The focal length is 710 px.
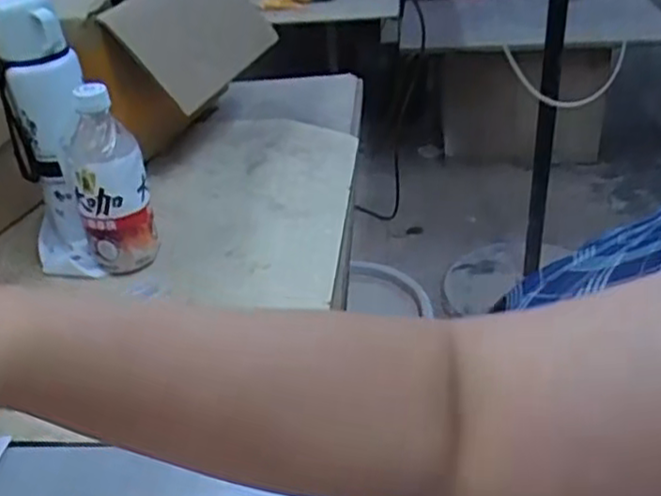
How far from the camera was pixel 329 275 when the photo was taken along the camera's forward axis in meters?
0.681

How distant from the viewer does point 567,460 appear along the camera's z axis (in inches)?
10.44

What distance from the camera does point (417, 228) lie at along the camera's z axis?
6.662 feet

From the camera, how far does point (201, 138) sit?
0.983 m

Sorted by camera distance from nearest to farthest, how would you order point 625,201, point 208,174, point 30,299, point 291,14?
point 30,299, point 208,174, point 291,14, point 625,201

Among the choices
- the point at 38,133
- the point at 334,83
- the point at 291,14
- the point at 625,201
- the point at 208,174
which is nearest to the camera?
the point at 38,133

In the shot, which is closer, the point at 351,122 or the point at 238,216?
the point at 238,216

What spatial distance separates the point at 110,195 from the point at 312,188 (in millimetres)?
245

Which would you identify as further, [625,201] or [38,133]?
[625,201]

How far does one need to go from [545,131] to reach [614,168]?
2.583 feet

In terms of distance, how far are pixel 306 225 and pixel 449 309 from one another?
1.067 metres

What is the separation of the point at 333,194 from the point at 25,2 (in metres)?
0.361

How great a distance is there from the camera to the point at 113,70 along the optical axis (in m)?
0.851

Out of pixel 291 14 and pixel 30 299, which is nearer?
pixel 30 299

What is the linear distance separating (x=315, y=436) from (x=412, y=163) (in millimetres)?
1791

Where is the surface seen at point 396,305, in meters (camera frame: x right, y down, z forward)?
(0.114, 0.100, 1.226)

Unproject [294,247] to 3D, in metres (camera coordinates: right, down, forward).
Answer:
(-0.038, -0.001, 0.744)

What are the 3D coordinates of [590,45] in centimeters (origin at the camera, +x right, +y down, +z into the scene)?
(79.7, -62.1, 216.9)

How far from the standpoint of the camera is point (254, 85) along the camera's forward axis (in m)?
1.165

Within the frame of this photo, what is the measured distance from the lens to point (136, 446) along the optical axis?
0.866ft

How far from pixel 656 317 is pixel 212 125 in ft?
2.754

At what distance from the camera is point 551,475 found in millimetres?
269

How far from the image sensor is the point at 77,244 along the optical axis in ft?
2.422
